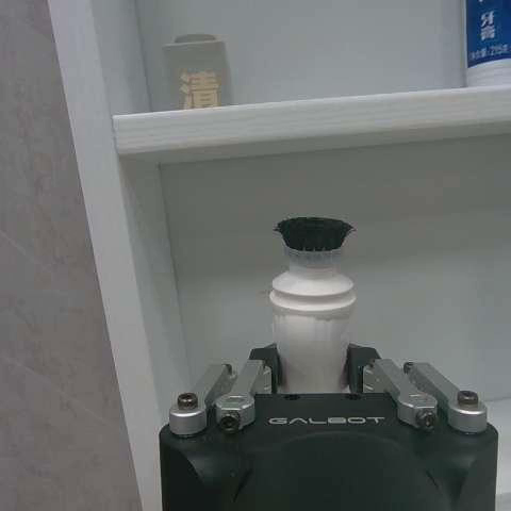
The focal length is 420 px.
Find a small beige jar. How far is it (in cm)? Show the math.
Pixel: (199, 86)
Opposite edges: (166, 73), (228, 68)
Size in pixels = √((228 − 166)² + (73 − 68)²) = 62 px
True size ≈ 3.1 cm
Depth = focal length × true size / size in pixels = 420 × 3.1 / 62 = 21.0 cm
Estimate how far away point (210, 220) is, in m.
0.264
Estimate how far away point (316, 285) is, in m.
0.190
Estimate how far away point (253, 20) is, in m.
0.244
